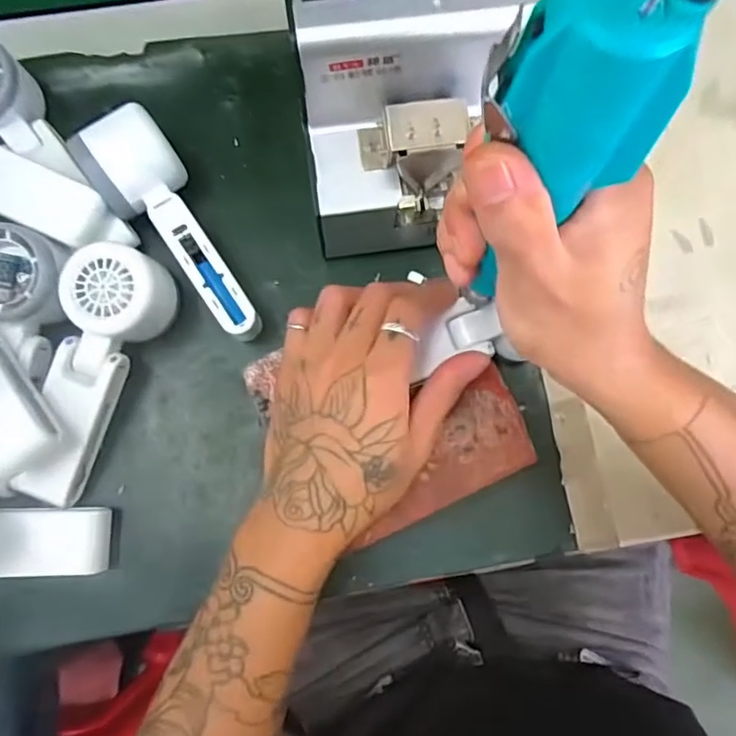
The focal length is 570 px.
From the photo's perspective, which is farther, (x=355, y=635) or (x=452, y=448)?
(x=355, y=635)

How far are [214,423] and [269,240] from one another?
5.29 inches

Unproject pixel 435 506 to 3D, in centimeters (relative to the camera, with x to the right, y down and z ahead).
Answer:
(4.1, 8.3, 34.0)

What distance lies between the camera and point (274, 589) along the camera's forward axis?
288 millimetres

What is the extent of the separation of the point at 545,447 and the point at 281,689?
222 mm

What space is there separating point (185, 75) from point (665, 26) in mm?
375

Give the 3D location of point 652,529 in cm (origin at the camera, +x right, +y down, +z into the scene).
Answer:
(19.1, 10.8, 38.0)

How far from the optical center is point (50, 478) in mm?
347

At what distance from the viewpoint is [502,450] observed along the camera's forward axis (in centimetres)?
34.7

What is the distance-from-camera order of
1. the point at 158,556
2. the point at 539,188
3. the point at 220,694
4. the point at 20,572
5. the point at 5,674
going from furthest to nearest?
the point at 5,674 → the point at 158,556 → the point at 20,572 → the point at 220,694 → the point at 539,188

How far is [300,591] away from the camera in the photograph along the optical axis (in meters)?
0.290

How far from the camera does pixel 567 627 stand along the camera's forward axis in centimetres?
50.7

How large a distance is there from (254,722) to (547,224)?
27.6 centimetres

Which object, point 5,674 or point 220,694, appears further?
point 5,674

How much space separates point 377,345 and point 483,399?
0.310 ft

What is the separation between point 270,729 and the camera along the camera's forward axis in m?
0.297

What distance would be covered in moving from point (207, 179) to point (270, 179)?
0.145ft

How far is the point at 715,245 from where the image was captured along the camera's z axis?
1.345 feet

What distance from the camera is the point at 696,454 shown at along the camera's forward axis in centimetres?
26.1

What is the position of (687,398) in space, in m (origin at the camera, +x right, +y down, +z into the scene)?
(0.145, 0.014, 0.257)

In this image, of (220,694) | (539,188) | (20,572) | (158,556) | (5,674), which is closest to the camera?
(539,188)

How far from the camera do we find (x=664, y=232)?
413 mm

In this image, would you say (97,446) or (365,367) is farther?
(97,446)
